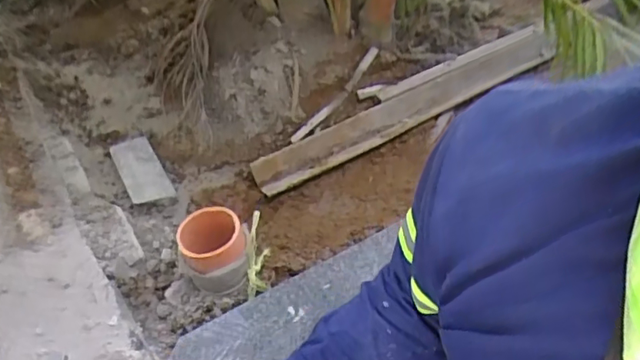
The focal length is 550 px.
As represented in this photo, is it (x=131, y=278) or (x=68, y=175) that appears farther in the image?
(x=68, y=175)

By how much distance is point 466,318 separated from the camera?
29.3 cm

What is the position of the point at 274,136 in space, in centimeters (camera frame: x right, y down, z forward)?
(-8.2, -7.7, 97.6)

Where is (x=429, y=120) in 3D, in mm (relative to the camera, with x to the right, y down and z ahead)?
(206, -112, 1030)

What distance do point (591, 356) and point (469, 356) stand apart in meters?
0.074

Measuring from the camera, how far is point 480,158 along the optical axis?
0.279 meters

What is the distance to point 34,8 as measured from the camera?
1376 millimetres

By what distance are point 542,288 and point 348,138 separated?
2.462 feet

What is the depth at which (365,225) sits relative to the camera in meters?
0.847

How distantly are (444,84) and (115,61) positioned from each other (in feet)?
2.518

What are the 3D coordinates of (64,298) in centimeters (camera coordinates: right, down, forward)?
(-33.6, 15.6, 71.9)

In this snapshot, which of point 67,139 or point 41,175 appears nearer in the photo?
point 41,175

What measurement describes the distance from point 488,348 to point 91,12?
1.445 metres

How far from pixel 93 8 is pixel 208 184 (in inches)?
30.37

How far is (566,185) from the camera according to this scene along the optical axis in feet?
0.803

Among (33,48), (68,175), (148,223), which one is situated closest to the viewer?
(148,223)

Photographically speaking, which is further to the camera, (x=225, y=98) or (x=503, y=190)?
(x=225, y=98)

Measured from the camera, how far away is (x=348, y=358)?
0.478 m

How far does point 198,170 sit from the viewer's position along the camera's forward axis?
0.989 metres

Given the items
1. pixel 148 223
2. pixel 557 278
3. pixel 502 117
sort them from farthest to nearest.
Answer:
pixel 148 223
pixel 502 117
pixel 557 278

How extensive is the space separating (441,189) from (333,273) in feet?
1.320

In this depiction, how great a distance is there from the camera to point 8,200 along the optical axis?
2.783ft

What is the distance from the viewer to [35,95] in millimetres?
1142
